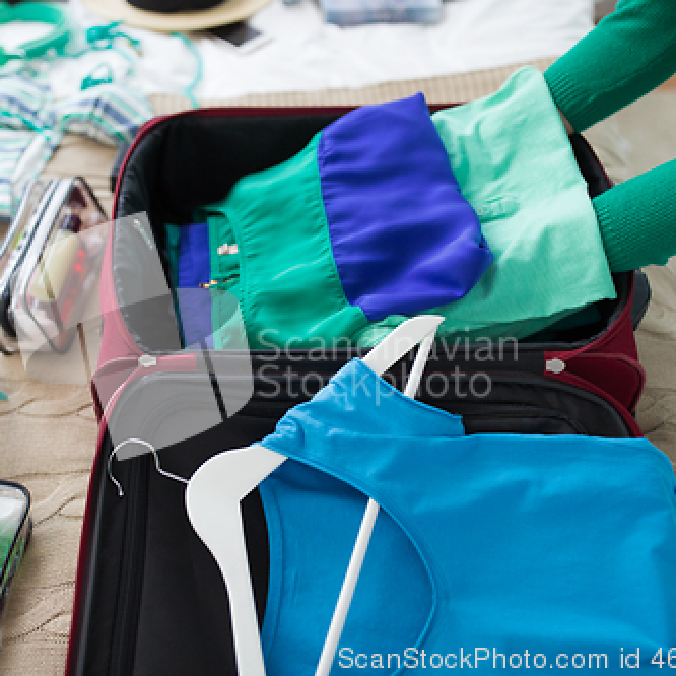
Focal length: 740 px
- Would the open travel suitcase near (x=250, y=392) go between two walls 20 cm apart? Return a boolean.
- false
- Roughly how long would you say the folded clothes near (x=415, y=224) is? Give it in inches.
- It comes to about 16.3 in.
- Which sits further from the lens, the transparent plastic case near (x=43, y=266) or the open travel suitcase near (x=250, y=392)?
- Farther: the transparent plastic case
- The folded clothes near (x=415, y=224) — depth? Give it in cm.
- Close to 72.5 cm.
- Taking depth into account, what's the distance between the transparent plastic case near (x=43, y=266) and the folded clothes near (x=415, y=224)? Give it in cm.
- Just about 40.6 cm.
